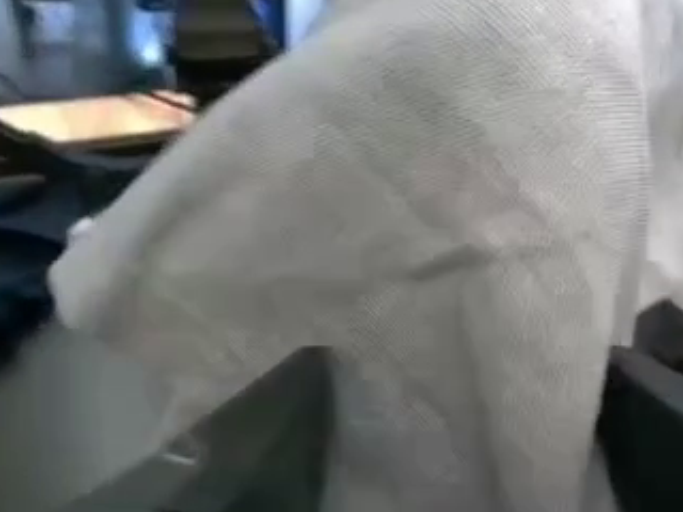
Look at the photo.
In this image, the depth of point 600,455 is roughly 9.8 cm.
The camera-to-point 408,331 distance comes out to 10.1 cm.
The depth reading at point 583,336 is 9.1 cm.
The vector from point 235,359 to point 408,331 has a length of 3.1 cm.
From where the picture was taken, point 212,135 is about 11.3 cm away.
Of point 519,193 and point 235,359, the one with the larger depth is point 235,359.
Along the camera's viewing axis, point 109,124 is 73.5 cm out.
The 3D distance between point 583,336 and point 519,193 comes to 2.2 cm.
